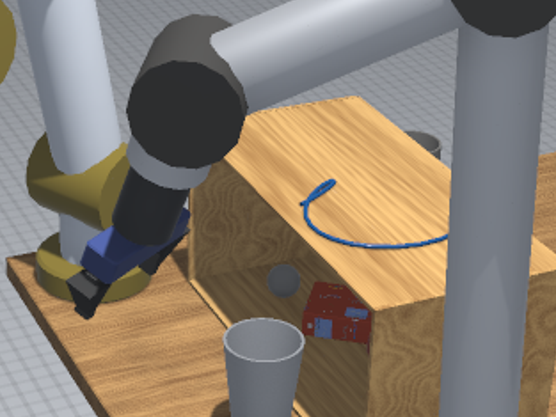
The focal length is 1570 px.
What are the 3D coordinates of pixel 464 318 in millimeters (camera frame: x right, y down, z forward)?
(148, 87, 1237)

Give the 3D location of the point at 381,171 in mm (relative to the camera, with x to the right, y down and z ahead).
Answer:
(112, -41, 1702)

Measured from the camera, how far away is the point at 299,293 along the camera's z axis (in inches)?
73.56

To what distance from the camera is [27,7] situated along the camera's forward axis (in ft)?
5.446

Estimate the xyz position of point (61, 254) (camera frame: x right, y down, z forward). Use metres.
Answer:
(-0.258, 0.055, 1.870)

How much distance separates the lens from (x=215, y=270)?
1897 millimetres

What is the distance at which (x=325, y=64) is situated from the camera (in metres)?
1.126

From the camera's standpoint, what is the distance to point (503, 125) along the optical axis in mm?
1151

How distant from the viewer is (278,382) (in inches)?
61.38

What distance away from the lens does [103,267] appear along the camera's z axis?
3.974 feet

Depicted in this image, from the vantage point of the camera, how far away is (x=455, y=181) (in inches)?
47.14

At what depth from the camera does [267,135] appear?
177.1 centimetres
